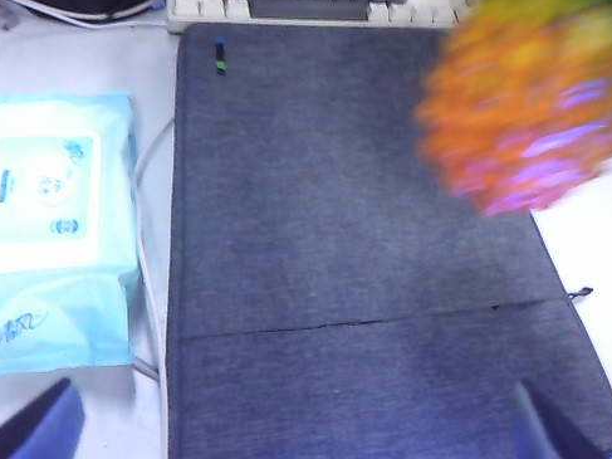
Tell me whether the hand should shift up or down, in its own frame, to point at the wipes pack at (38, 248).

Down

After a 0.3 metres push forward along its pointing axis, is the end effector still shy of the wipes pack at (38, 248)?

No

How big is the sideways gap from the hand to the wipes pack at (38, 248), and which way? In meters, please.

Left by 0.17 metres

